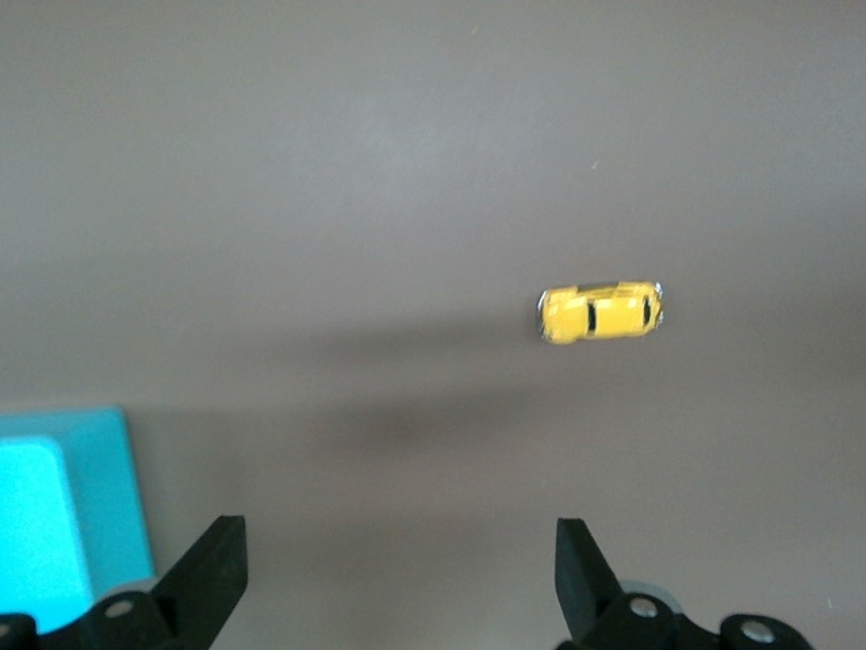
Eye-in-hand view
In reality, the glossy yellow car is 4.8 centimetres wide.
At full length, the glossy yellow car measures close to 11.0 centimetres.
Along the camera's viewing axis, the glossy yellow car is 45.3 centimetres out.
